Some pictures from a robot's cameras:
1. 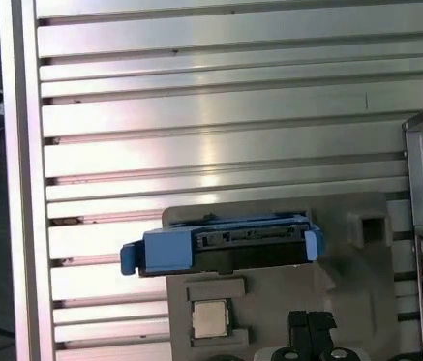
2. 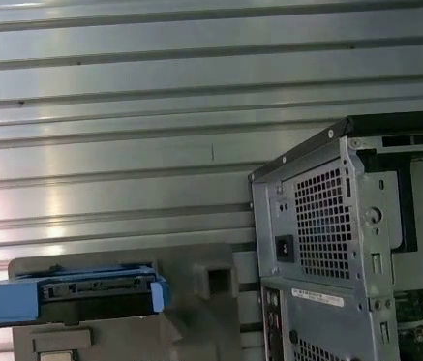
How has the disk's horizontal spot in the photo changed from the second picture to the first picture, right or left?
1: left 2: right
2
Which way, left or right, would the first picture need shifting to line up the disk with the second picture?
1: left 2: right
1
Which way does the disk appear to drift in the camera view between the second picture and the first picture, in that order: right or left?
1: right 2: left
1
